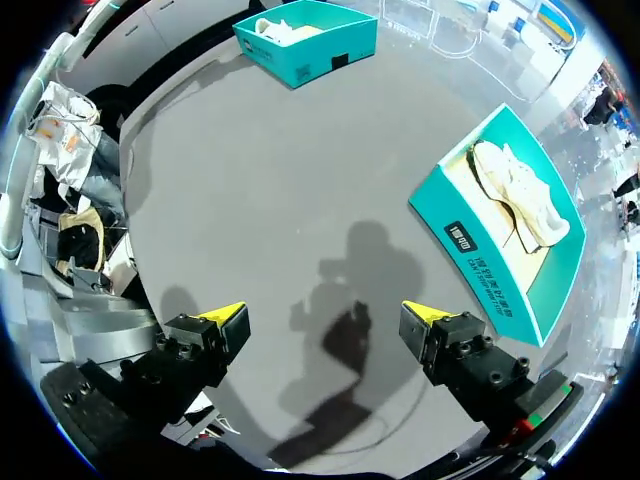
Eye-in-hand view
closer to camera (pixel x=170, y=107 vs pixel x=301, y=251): Pixel x=301, y=251
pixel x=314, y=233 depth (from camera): 14.9 inches
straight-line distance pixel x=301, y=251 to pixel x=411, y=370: 12.2 inches
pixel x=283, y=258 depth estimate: 14.7 inches
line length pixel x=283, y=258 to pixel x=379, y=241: 6.8 inches
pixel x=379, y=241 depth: 14.3 inches
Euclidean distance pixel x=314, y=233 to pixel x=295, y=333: 7.2 inches
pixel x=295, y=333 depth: 13.5 inches
